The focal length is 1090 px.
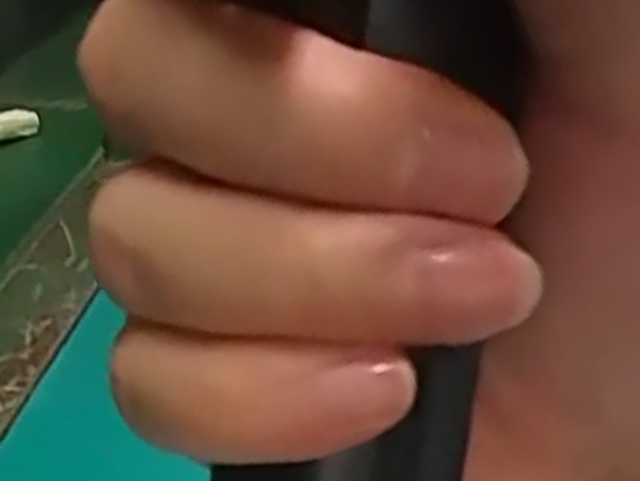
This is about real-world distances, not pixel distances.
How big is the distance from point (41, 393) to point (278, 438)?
37.0cm

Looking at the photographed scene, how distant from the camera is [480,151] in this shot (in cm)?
12.0

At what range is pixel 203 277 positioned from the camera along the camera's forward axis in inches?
5.00

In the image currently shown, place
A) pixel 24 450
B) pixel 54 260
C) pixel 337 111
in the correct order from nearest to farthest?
pixel 337 111, pixel 24 450, pixel 54 260

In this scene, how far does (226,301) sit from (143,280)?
0.45 inches

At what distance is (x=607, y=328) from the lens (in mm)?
147

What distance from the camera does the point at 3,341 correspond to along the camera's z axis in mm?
521

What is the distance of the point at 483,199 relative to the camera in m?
0.121

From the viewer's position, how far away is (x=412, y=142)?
11.9 centimetres

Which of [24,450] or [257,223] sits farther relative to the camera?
[24,450]

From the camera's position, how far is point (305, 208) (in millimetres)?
123

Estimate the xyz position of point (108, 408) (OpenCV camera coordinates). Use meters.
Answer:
(-0.091, 0.072, 0.463)

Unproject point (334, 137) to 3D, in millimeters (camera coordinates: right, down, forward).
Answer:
(2, -11, 118)

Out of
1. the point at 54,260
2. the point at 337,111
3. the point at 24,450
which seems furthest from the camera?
the point at 54,260

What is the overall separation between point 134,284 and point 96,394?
35.1 centimetres

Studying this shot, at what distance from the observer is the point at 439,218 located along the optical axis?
121 millimetres

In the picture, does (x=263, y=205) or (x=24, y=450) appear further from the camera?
(x=24, y=450)

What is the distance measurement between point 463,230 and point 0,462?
35.4 cm

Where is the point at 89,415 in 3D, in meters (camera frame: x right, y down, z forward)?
(-0.098, 0.075, 0.458)

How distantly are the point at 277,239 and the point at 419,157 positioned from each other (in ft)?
0.060

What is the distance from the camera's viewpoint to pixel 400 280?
120mm

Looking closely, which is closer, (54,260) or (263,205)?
(263,205)
